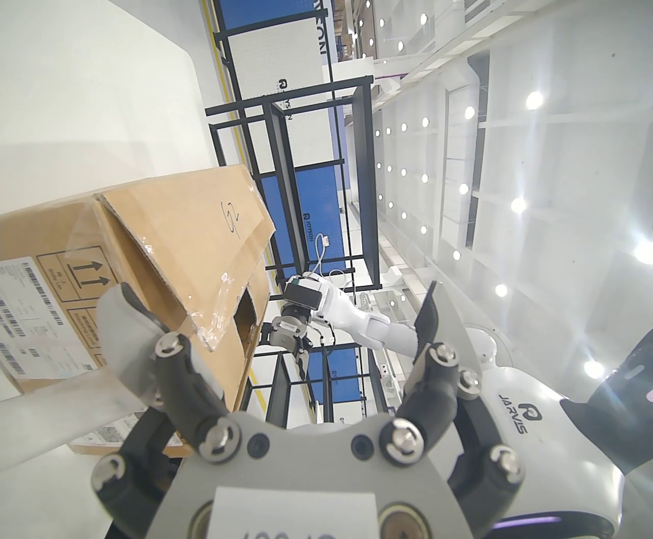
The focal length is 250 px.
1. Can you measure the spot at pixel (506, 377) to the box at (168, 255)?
around 0.59m
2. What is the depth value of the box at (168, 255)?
around 0.16m
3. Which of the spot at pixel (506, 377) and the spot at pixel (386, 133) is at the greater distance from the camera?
the spot at pixel (386, 133)
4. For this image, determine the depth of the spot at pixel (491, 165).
around 4.64m
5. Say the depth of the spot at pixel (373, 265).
around 1.11m
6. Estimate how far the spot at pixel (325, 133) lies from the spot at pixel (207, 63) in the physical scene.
around 1.29m
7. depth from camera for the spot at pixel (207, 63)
around 2.12m
